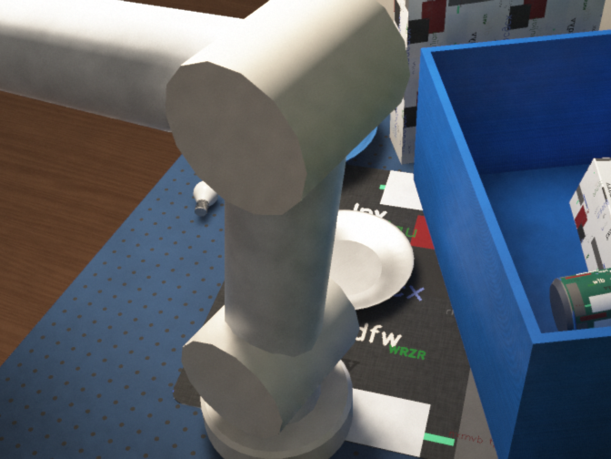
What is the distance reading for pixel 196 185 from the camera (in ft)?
3.14

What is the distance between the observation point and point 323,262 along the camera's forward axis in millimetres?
585

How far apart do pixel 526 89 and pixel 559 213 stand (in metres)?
0.14

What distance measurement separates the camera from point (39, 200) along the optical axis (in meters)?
2.04

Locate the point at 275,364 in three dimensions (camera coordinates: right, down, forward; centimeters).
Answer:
(-2.2, 10.0, 63.8)

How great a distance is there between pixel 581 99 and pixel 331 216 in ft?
1.56

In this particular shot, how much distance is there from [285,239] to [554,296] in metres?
0.28

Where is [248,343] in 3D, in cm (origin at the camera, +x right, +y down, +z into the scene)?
(-4.2, 8.4, 63.8)

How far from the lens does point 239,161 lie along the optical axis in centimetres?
48.4

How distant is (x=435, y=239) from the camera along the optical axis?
0.90m

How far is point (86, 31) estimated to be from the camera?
21.32 inches

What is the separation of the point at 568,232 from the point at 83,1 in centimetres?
56.4

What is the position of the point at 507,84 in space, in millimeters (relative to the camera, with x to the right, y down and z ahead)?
(208, -150, 901)

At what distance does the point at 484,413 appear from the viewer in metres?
0.76

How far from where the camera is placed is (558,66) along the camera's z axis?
892 mm

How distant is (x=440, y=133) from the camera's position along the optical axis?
2.683 feet
